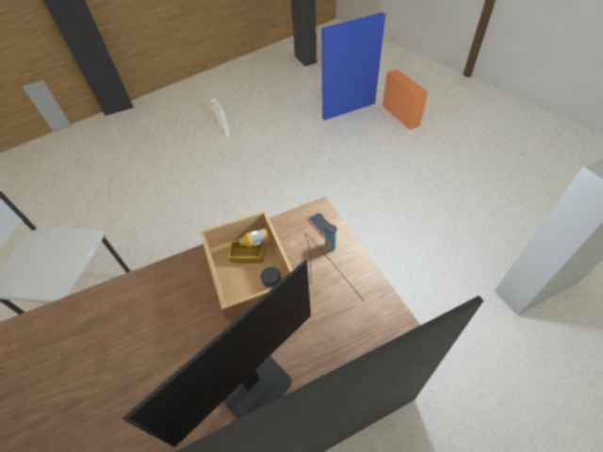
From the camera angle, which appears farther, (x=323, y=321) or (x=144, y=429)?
(x=323, y=321)

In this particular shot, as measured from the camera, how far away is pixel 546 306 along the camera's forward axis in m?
2.062

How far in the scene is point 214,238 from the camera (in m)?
1.645

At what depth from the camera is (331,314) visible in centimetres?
144.6

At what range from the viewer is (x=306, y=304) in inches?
47.37

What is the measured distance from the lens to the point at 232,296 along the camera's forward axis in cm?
151.8

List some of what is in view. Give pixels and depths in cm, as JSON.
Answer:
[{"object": "phone", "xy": [319, 222], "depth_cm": 173.8}, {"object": "bottle", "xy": [254, 238], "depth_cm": 157.7}, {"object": "monitor", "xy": [230, 365], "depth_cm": 103.0}]

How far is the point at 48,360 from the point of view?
138.7 cm

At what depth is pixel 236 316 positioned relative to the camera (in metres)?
1.432

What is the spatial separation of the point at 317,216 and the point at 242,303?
1.944 ft

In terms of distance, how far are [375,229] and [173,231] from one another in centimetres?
138.7

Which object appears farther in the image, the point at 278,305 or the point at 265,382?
the point at 265,382

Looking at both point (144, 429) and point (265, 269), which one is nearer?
point (144, 429)

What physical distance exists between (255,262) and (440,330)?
838mm

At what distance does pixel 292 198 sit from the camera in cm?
269.6

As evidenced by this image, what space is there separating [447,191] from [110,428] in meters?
2.402

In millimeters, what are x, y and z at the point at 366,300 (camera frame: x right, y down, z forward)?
(263, 301, 1477)

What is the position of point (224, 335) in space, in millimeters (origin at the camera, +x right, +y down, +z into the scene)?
(-191, 272, 912)
